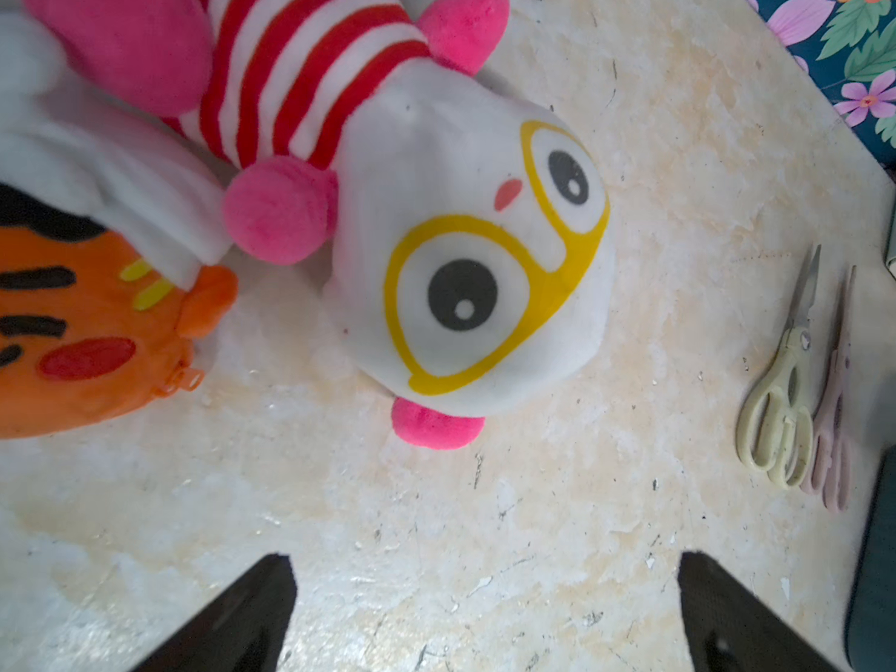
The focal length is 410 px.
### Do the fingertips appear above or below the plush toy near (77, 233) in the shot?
below

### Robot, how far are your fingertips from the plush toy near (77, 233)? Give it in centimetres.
12.9 cm

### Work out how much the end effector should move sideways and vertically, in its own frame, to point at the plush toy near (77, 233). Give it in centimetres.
left 10.4 cm, up 6.5 cm

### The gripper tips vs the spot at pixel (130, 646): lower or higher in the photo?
higher

